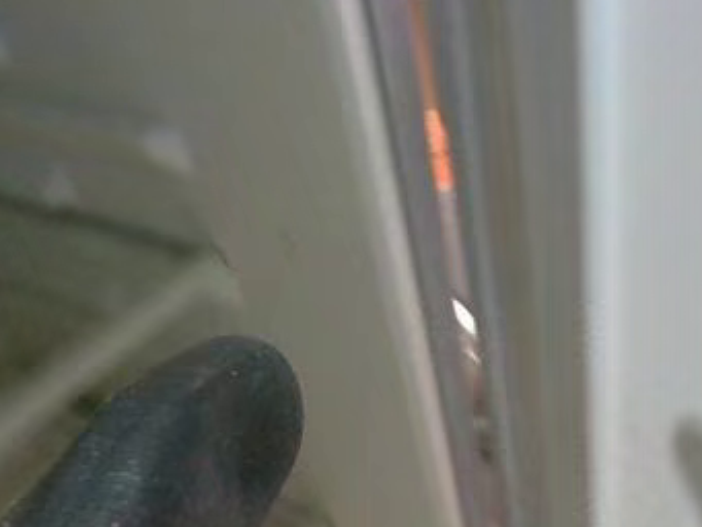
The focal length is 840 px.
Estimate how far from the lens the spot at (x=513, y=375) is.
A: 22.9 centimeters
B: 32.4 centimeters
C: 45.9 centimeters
B
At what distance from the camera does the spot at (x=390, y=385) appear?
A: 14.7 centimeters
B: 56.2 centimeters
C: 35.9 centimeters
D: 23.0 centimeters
C
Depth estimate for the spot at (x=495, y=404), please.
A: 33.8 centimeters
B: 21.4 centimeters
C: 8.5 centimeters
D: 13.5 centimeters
A
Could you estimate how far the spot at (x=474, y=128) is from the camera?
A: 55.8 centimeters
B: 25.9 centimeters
B
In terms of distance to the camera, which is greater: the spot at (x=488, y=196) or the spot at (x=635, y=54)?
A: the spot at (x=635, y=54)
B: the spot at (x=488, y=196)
B
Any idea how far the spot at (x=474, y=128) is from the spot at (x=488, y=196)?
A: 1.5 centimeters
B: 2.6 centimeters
B
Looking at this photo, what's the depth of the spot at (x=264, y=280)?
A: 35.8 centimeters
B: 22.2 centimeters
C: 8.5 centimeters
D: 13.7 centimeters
A
